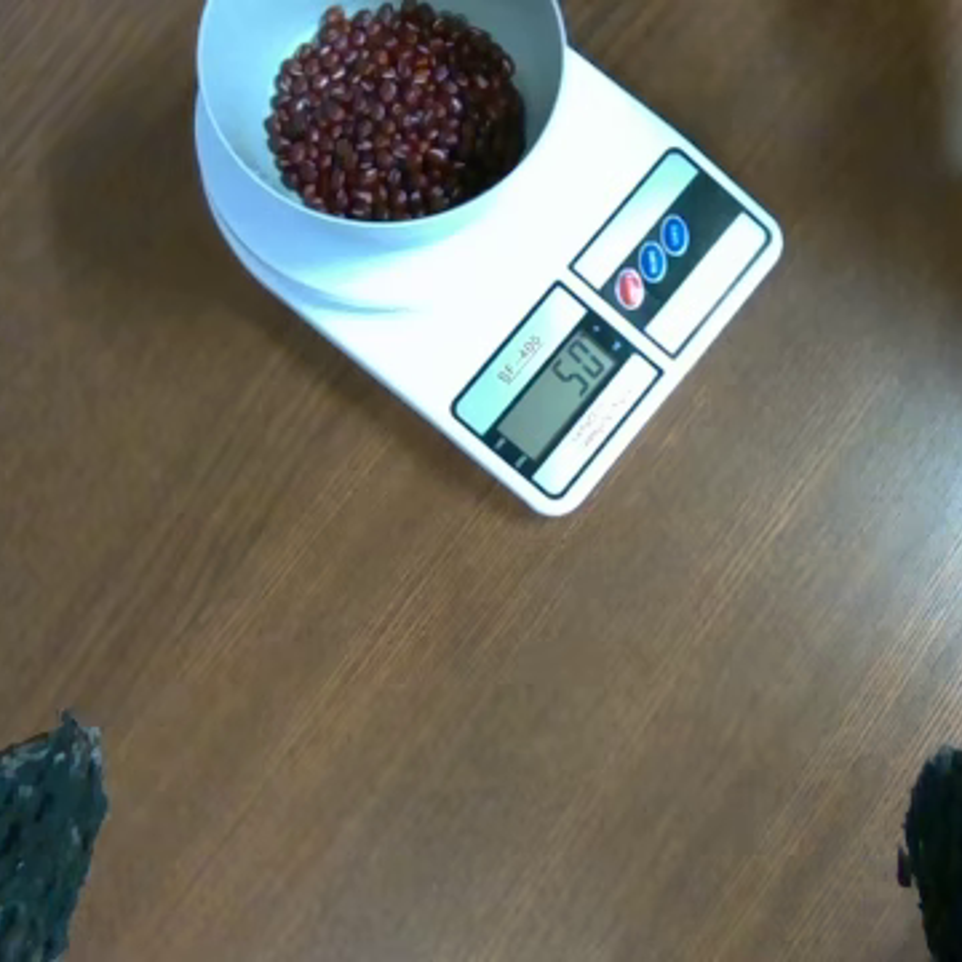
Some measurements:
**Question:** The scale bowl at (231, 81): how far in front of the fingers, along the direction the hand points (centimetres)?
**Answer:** 25.2 centimetres ahead.

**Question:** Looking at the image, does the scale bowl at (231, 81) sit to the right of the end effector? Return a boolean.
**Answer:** False

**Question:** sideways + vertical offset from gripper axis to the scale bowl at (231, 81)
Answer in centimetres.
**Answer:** You'd move 9.8 centimetres to the left and 6.6 centimetres up.

